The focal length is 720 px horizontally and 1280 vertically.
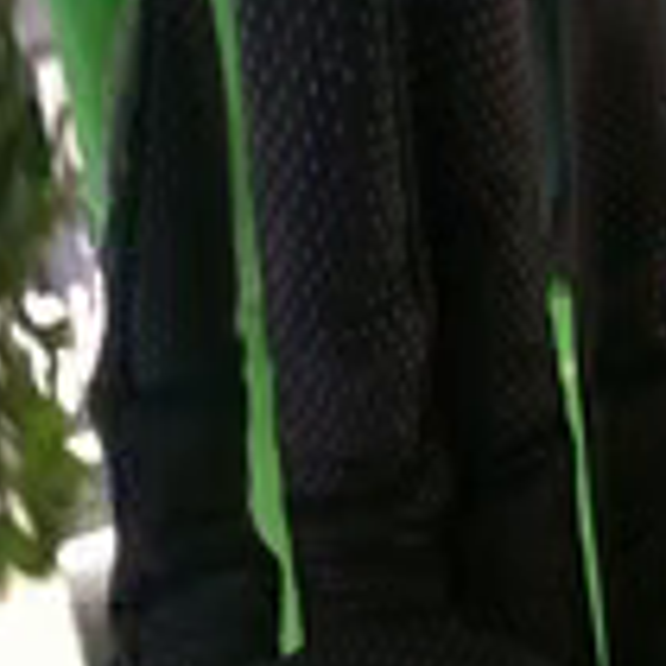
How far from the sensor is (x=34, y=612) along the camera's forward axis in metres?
2.921

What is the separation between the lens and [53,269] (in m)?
2.684

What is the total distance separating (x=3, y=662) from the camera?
2842 millimetres

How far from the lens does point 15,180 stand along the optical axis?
8.264ft

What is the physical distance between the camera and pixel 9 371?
2.631 meters

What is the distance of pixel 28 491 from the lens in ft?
8.732
